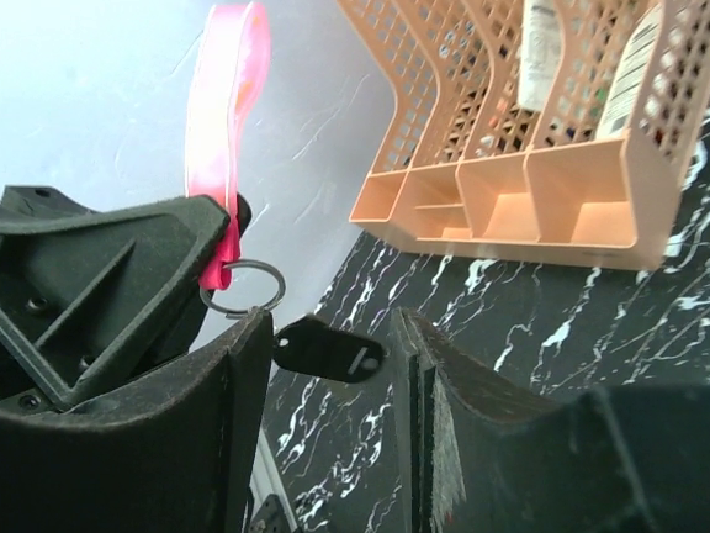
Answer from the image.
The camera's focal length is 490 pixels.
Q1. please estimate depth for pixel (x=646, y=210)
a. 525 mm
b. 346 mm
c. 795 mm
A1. b

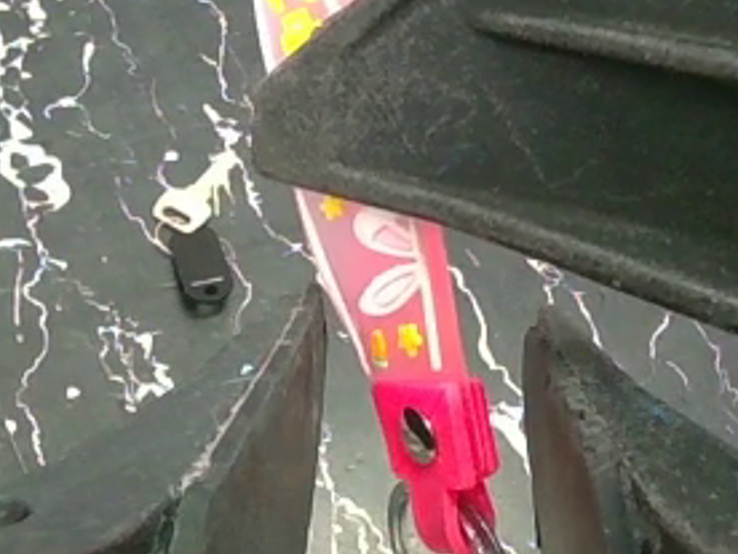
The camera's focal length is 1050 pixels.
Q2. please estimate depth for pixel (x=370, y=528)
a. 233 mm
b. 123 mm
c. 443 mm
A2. c

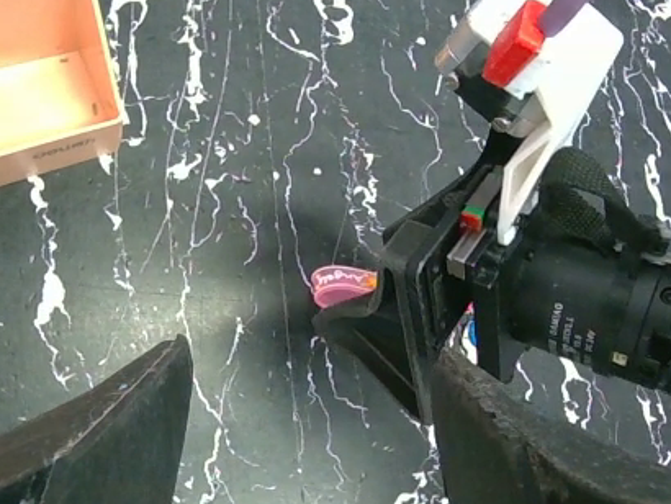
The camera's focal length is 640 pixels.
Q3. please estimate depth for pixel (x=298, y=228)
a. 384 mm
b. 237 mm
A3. a

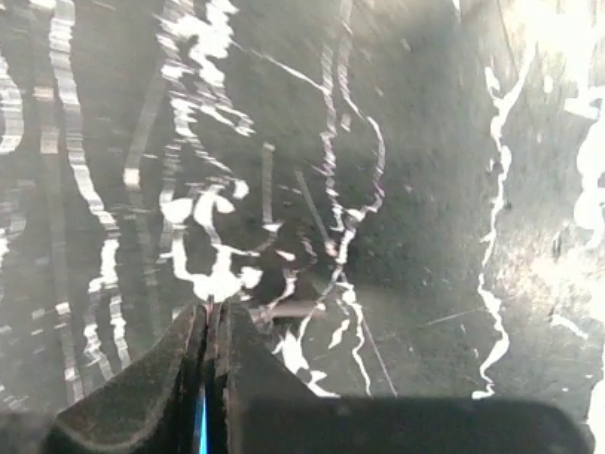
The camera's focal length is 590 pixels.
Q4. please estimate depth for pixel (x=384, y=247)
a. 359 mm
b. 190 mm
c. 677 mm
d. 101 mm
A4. b

